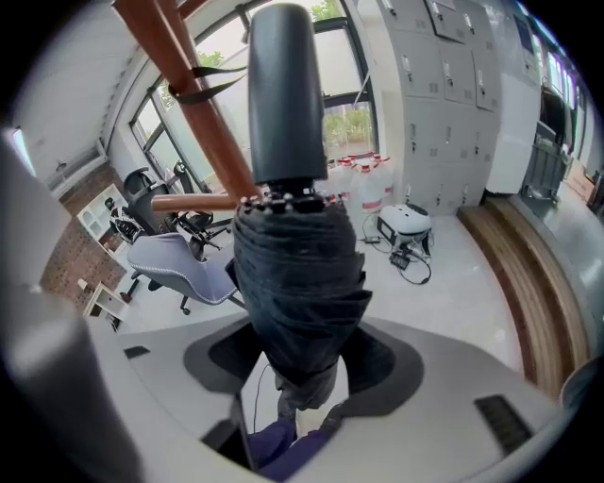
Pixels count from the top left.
Point x=336, y=135 is how far from the camera?
1.392 m
Point x=430, y=270 is how far from the camera?
0.769 m
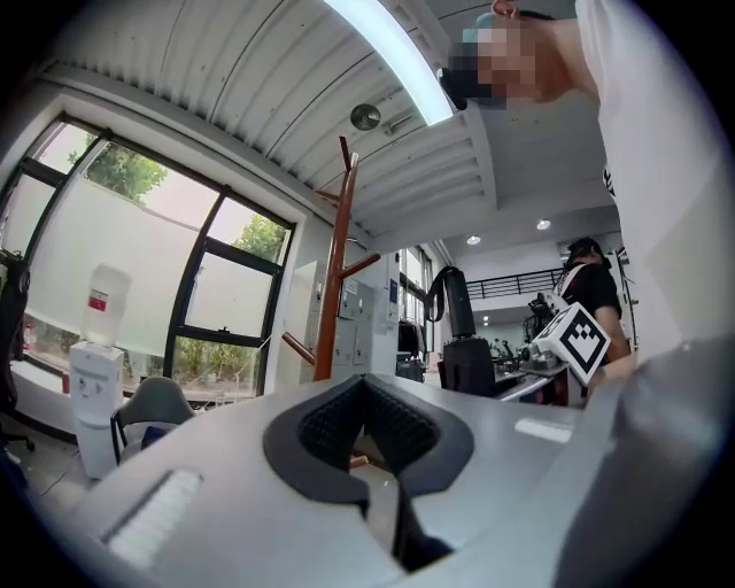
Point x=325, y=144 is how far from the camera?
1.385 m
Point x=348, y=184 is how far from the camera?
0.412 m
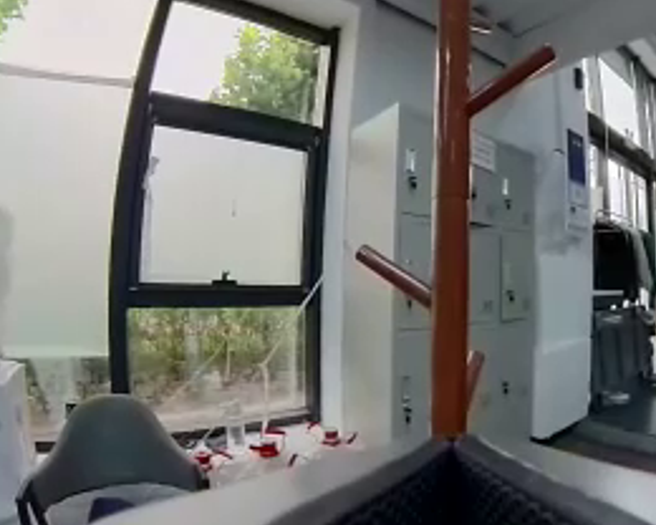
Point x=536, y=218 is how far from the camera?
1.783 m
Point x=652, y=84 is how far from the camera?
4.712 m
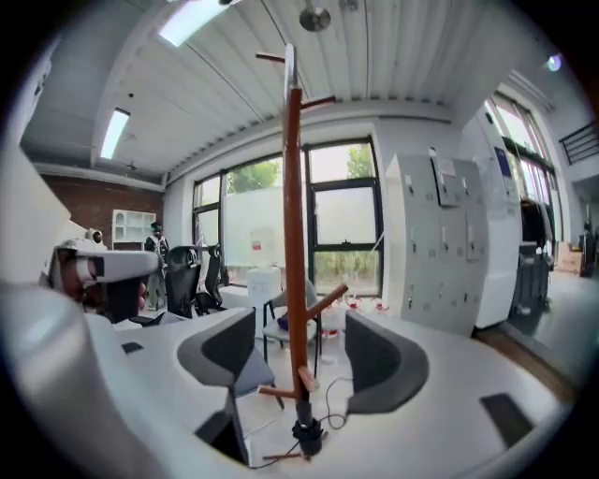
Point x=429, y=220 is how far from the camera?
0.881 m
Point x=206, y=167 is how far from the camera?
2.216 m
